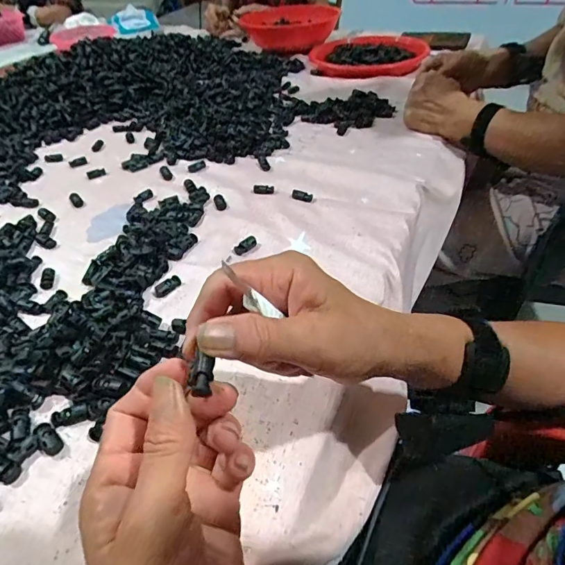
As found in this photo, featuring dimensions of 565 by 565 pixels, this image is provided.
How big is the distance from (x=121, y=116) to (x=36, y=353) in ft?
1.82

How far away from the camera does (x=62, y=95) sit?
2.552ft

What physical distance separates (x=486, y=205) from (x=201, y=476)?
60.1 centimetres

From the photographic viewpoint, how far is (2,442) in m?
0.32

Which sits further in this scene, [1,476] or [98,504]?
[1,476]

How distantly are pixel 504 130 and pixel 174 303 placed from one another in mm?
479

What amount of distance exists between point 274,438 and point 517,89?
2.372 ft

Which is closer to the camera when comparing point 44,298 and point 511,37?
point 44,298

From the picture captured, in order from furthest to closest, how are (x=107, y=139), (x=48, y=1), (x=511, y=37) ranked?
(x=511, y=37) > (x=48, y=1) > (x=107, y=139)

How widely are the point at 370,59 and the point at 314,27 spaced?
19.2cm

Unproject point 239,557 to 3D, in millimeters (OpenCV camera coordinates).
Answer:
(-20, 129, 202)

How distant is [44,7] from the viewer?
4.420 feet

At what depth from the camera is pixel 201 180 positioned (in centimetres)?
59.9

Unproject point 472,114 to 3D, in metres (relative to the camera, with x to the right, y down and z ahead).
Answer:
(0.267, -0.237, 0.605)

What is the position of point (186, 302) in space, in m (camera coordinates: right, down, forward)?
(-0.096, 0.020, 0.428)

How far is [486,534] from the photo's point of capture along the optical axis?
0.842 ft

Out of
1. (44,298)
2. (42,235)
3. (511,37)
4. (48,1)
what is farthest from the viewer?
(511,37)

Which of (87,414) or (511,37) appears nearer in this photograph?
(87,414)

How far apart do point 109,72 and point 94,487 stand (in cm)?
85.1

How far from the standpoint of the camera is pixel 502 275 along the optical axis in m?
0.66

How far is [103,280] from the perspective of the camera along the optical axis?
44.1cm

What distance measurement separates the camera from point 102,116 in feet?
2.56

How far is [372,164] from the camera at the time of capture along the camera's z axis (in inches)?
23.81
